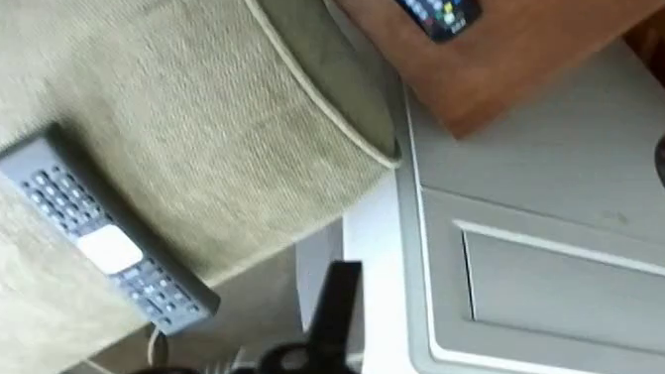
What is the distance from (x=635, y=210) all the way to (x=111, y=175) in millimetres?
513

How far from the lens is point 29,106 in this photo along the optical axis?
1.757ft

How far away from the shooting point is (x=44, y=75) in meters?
0.532

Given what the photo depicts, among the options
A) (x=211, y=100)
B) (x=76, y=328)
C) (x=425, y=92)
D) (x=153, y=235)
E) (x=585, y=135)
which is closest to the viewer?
(x=211, y=100)

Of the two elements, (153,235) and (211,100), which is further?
(153,235)

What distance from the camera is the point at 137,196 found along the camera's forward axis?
53.9 cm

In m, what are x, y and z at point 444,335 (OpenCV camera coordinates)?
(0.084, 0.111, 0.537)

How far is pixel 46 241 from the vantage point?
0.565m

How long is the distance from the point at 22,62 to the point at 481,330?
0.384 meters

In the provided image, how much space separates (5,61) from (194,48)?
0.142m

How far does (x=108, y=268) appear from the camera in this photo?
55.0 centimetres

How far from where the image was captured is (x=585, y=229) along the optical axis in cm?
67.9

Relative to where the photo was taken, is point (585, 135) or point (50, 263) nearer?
point (50, 263)

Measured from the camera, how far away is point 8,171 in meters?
0.513

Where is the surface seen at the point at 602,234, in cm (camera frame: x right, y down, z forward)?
(26.3, 4.7, 68.4)

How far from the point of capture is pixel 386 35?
0.635 meters

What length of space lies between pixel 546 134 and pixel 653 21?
0.411 meters

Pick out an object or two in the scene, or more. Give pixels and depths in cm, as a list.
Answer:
- air conditioner (599,296): 62.5 cm
